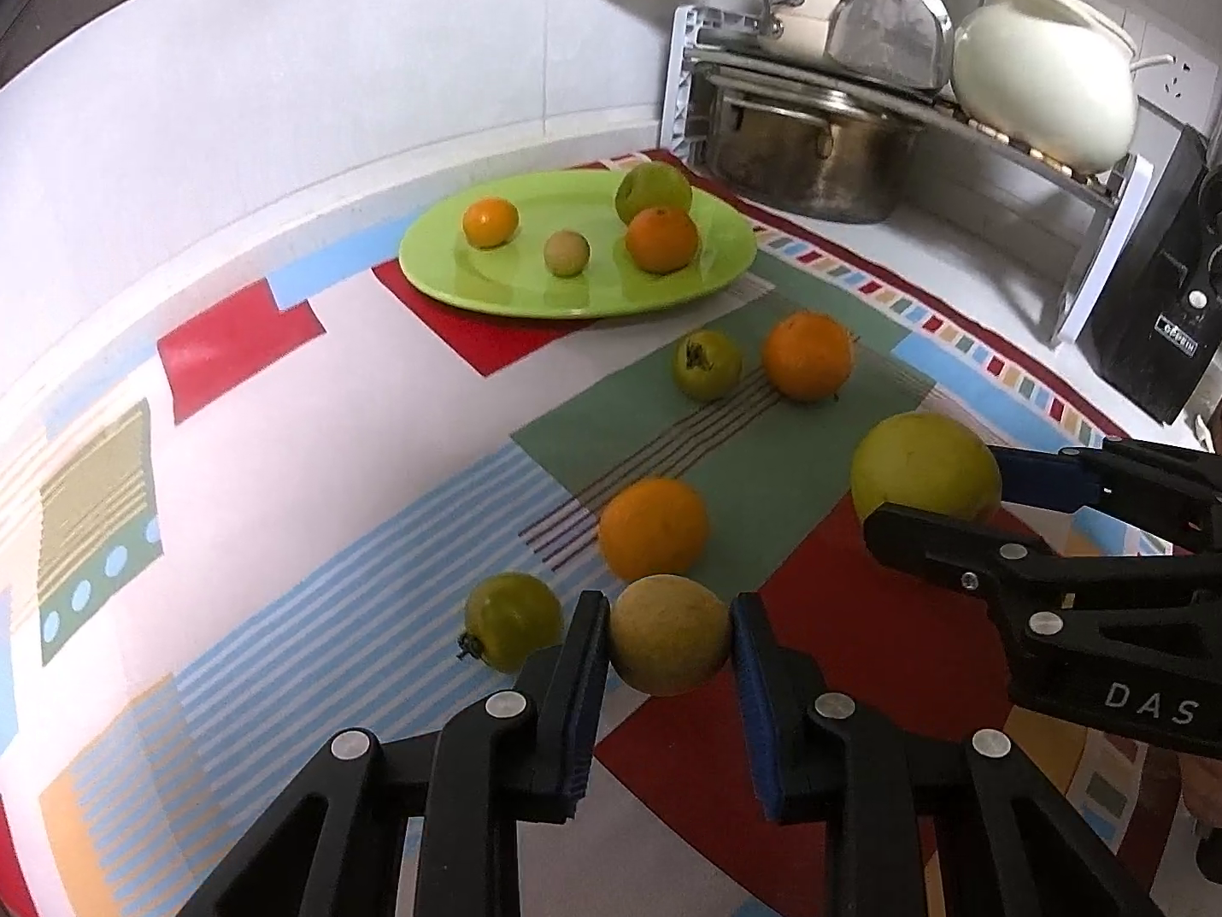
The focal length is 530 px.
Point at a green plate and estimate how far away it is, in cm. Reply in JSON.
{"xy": [506, 280], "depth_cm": 27.2}
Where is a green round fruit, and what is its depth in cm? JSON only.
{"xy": [511, 608], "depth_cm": 13.3}
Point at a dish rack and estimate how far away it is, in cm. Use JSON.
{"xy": [933, 114], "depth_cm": 27.2}
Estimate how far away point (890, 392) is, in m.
0.247
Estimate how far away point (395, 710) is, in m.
0.129
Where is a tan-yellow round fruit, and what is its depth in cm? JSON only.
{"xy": [667, 627], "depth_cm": 10.4}
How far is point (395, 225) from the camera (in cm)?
30.2
